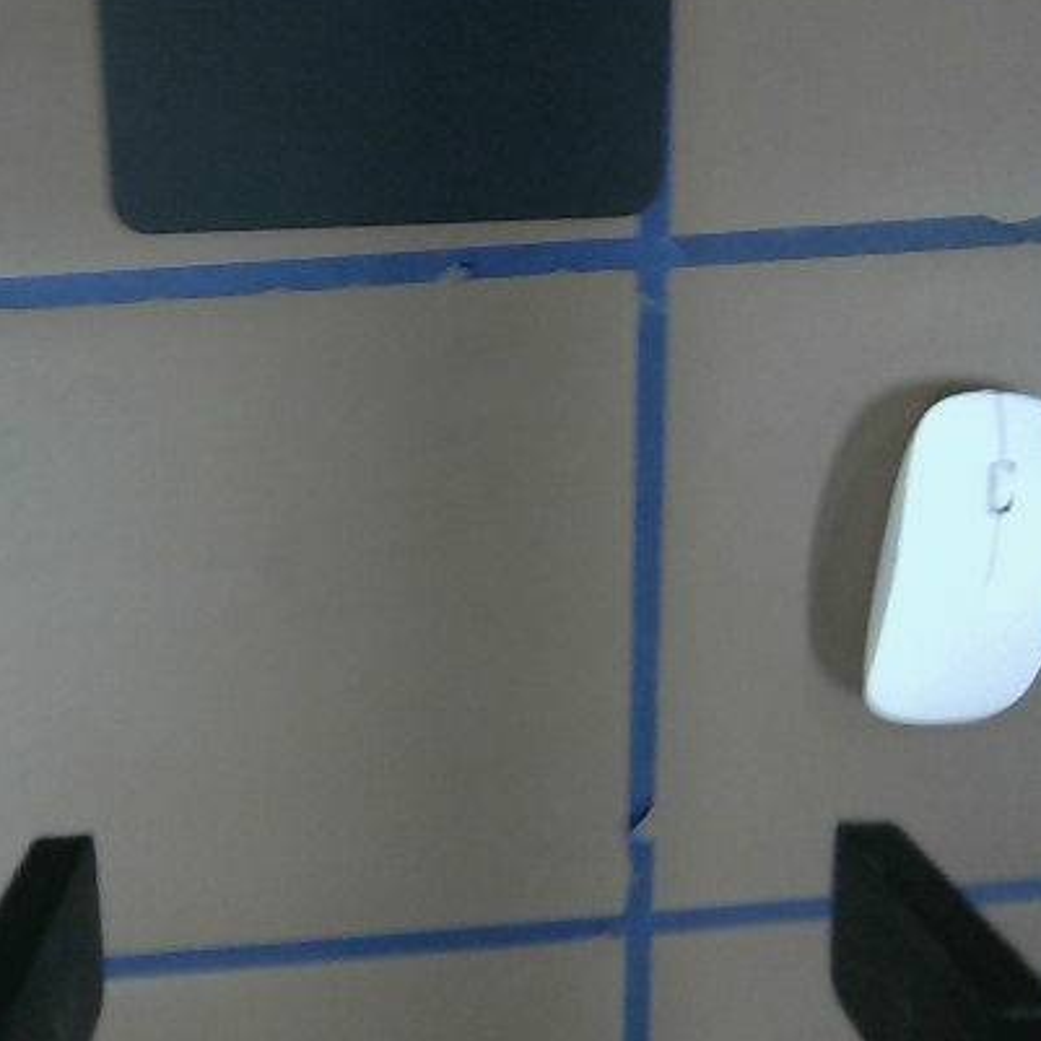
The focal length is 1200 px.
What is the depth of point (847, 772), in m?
0.418
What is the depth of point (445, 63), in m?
0.346
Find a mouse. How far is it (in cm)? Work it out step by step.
Position in the image: (990, 491)
Endpoints: (946, 723), (1009, 392)
Size in pixels = √((1009 - 946)² + (723 - 392)²) = 337 px
Physical size ≈ 11.3 cm
Distance from the camera = focal length · physical size / size in pixels = 1200 · 11.3 / 337 = 40.2 cm
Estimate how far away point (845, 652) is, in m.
0.406
